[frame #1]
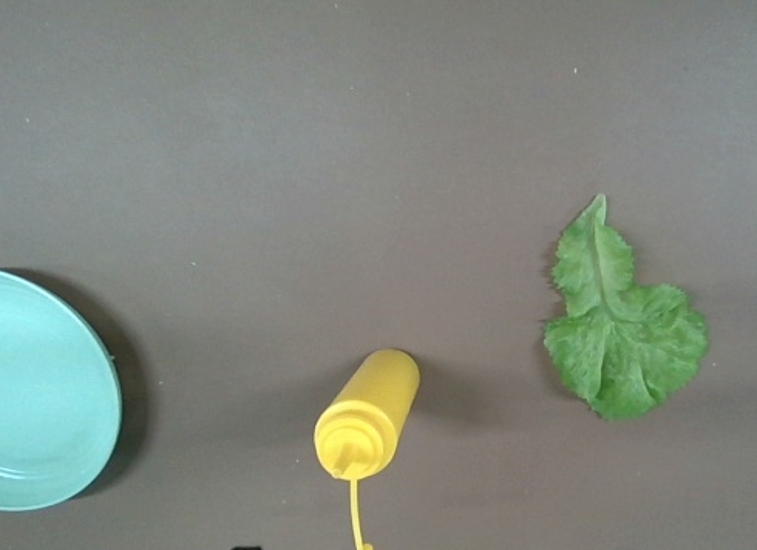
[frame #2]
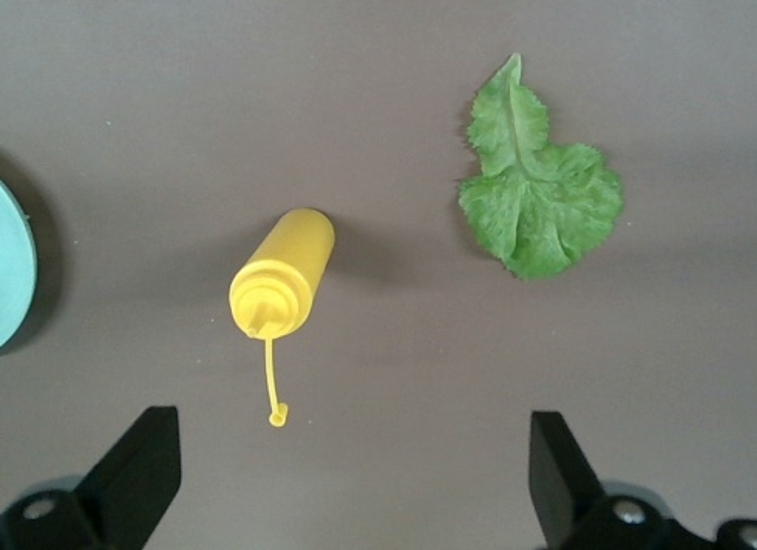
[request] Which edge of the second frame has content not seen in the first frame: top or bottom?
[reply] bottom
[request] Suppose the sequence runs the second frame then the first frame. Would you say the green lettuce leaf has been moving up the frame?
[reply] no
